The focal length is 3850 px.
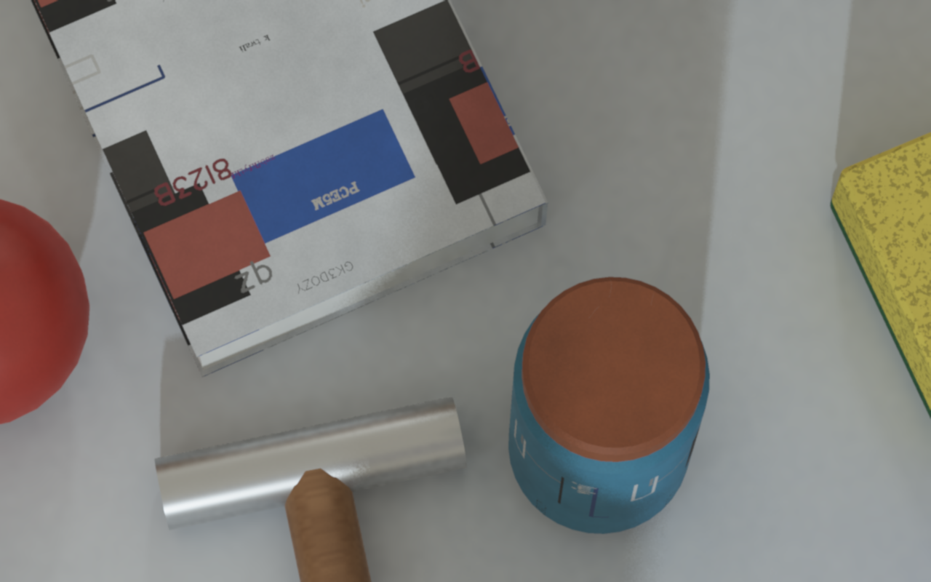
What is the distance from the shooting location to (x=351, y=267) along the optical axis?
1.396 m

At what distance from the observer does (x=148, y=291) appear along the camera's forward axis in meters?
1.426

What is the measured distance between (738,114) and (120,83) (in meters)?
0.231

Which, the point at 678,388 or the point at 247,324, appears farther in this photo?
the point at 247,324

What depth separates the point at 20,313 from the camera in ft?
4.428

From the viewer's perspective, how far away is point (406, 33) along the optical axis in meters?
1.418

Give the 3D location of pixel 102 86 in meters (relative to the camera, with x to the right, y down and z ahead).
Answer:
(-0.133, -0.075, 1.412)

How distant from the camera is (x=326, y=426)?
1392mm

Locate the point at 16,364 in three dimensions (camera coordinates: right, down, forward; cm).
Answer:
(-15.8, 2.6, 135.2)

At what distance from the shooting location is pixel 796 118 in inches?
56.88

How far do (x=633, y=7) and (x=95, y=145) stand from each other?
8.23 inches

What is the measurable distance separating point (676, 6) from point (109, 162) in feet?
0.734

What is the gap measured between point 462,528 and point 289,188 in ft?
0.456

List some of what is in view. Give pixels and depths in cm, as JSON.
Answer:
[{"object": "jar", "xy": [606, 404], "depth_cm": 128.1}]

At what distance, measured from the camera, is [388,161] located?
4.612 ft

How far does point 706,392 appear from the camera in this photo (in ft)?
4.273
